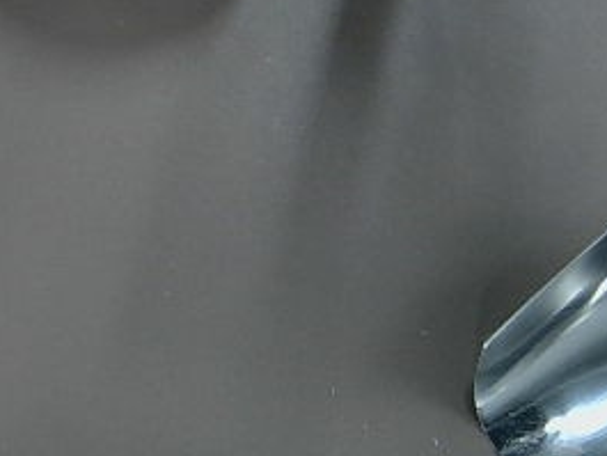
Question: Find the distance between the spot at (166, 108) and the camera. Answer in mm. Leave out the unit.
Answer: 460

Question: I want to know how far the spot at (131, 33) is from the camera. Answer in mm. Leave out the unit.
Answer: 471

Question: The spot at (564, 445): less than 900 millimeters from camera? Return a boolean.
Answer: True

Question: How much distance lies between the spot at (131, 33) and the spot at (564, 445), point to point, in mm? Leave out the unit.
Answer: 250

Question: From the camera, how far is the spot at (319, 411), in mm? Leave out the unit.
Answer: 424

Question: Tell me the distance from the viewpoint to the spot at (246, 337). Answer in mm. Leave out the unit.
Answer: 431

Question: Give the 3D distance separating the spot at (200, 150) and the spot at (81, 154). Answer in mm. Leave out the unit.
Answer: 52

